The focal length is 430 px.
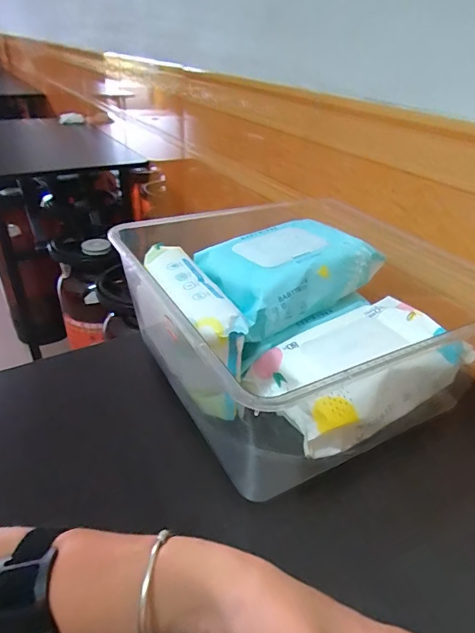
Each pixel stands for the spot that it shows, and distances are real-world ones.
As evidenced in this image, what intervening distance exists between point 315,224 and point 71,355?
33.1 cm

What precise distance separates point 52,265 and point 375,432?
4.401 feet

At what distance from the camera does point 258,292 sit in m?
0.41

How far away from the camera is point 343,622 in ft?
0.67

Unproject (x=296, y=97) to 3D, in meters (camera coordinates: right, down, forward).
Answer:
(0.095, -0.357, 0.699)

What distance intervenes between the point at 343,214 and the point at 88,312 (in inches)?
29.15

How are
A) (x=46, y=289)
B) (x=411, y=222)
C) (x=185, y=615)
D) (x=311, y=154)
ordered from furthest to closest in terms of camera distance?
1. (x=46, y=289)
2. (x=311, y=154)
3. (x=411, y=222)
4. (x=185, y=615)

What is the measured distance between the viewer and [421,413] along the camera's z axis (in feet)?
1.41

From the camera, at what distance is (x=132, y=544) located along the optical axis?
24.4cm

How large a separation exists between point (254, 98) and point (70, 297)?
0.69m

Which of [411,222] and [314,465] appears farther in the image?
[411,222]

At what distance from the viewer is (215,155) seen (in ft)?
3.51

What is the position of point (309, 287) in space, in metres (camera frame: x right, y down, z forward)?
(0.074, -0.031, 0.445)

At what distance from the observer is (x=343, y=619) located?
0.21 metres

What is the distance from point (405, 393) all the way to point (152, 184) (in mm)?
1306

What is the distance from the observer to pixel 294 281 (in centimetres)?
42.5

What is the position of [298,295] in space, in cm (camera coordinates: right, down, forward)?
(6.2, -2.2, 44.0)

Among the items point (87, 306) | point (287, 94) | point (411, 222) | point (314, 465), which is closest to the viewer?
point (314, 465)

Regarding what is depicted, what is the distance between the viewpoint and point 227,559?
22.3 cm

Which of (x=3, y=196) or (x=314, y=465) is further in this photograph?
(x=3, y=196)

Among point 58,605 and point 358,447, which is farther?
point 358,447

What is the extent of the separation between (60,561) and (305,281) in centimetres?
31.2

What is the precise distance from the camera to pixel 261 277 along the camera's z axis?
42.8cm
